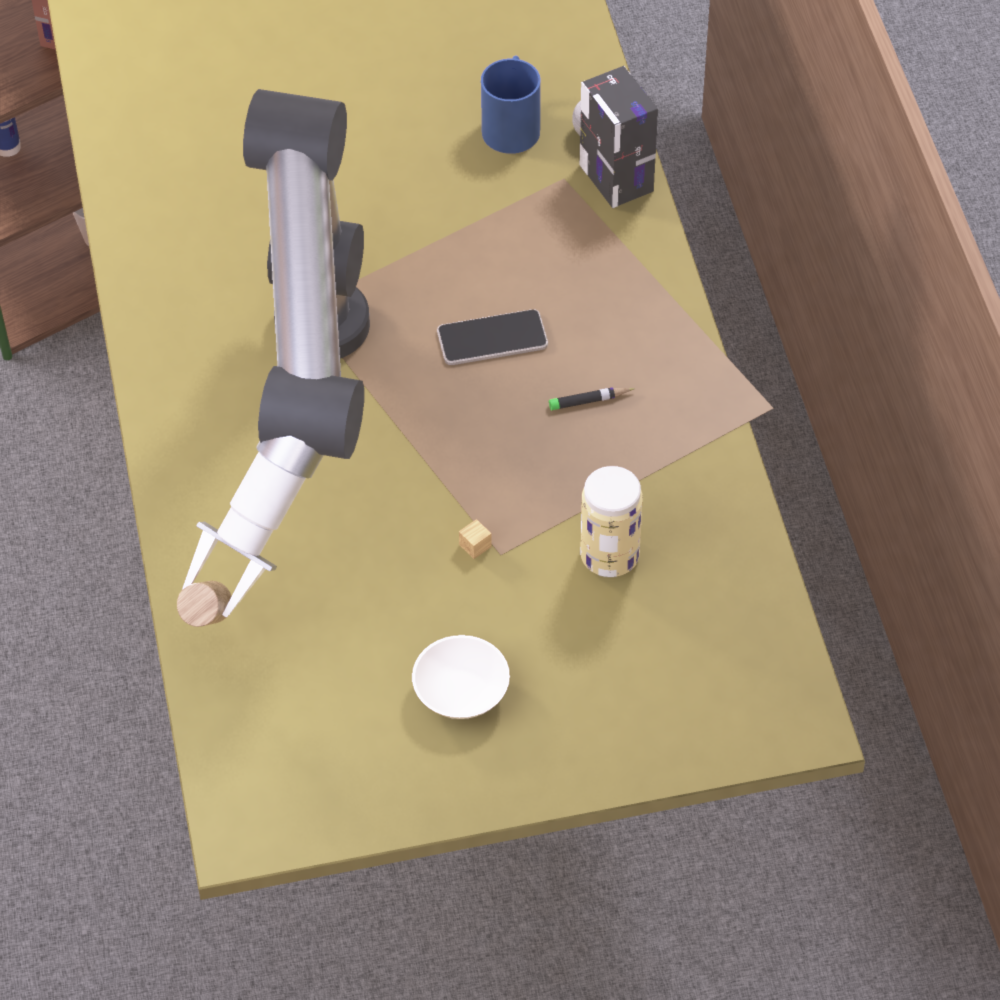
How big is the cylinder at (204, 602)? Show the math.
Physical size ≈ 6.7 cm
Edges: (177, 609), (231, 597)
Apparent size = √((231 − 177)² + (609 − 597)²) = 55 px
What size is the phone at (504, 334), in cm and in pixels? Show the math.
Physical size ≈ 14.0 cm
Edges: (441, 345), (543, 328)
Apparent size = √((543 − 441)² + (345 − 328)²) = 103 px
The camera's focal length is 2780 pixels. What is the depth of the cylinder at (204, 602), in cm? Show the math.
Distance from the camera = focal length × physical size ÷ apparent size = 2780 × 6.7 ÷ 55 = 338.7 cm
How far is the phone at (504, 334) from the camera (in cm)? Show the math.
Distance from the camera = focal length × physical size ÷ apparent size = 2780 × 14.0 ÷ 103 = 377.9 cm
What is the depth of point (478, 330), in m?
3.758
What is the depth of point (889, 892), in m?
4.122
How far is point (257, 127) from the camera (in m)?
3.380
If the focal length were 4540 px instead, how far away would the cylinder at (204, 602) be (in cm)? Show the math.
Distance from the camera = focal length × physical size ÷ apparent size = 4540 × 6.7 ÷ 55 = 553.1 cm
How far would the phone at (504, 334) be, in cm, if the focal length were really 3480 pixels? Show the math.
Distance from the camera = focal length × physical size ÷ apparent size = 3480 × 14.0 ÷ 103 = 473.0 cm
